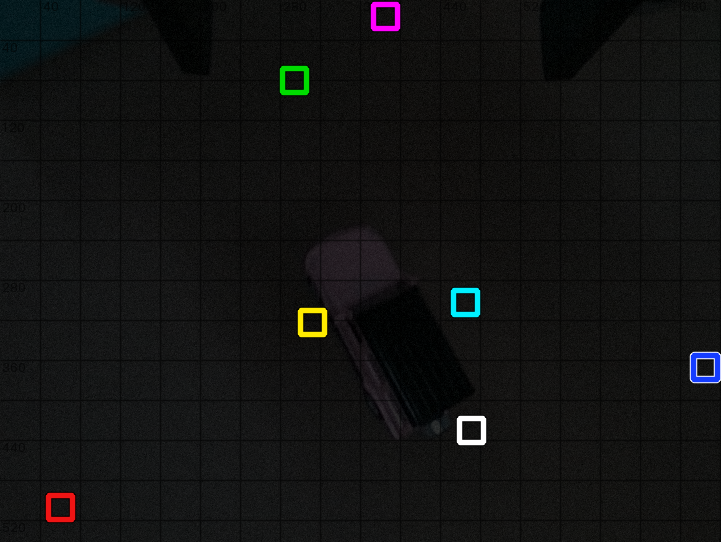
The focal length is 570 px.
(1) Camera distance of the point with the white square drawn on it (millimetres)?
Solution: 359 mm
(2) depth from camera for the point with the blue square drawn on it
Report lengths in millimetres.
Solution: 400 mm
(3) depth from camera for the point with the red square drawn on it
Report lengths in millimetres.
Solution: 306 mm
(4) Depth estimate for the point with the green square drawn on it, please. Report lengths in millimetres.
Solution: 392 mm
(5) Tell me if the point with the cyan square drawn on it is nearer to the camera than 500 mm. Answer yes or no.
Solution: Yes
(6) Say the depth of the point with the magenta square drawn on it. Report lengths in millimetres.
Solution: 417 mm
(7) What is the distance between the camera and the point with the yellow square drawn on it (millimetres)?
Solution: 356 mm
